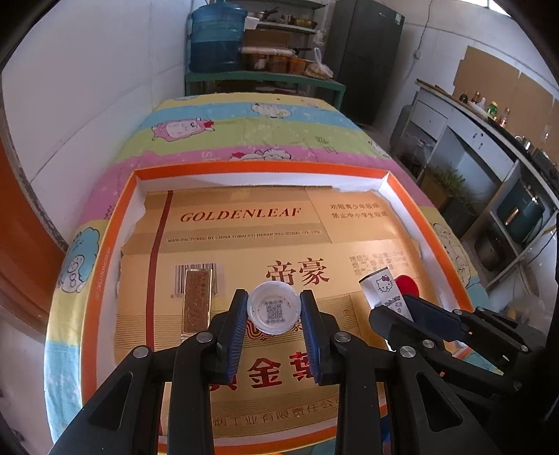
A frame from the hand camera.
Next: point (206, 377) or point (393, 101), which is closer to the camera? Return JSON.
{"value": "point (206, 377)"}
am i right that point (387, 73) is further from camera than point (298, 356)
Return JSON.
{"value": true}
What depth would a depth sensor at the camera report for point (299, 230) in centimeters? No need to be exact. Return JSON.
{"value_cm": 19}
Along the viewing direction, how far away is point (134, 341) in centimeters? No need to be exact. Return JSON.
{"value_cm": 11}
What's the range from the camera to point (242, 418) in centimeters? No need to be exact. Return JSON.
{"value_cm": 10}
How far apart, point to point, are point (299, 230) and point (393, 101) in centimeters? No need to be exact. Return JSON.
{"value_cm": 238}
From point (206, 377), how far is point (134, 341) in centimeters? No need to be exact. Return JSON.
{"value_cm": 9}
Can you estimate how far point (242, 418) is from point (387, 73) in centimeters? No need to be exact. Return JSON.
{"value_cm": 255}
